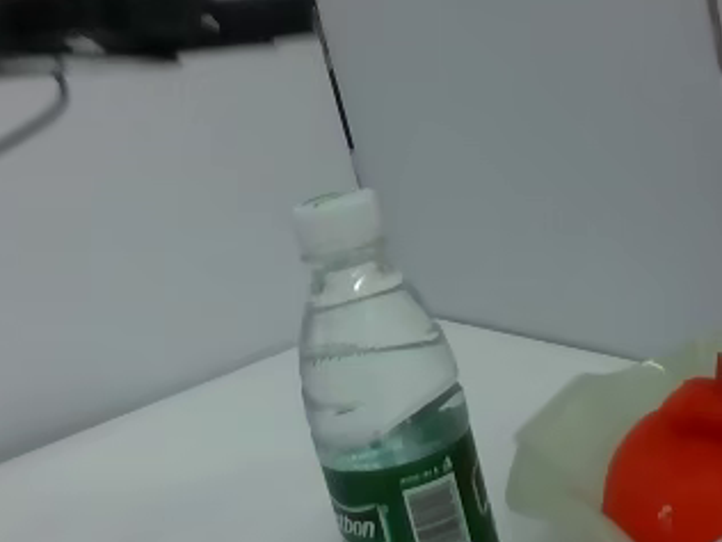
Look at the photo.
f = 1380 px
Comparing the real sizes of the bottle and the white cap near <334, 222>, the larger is the bottle.
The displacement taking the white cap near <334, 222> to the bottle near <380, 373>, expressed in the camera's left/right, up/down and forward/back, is 0.6 inches right, 2.1 inches down and 0.4 inches forward.
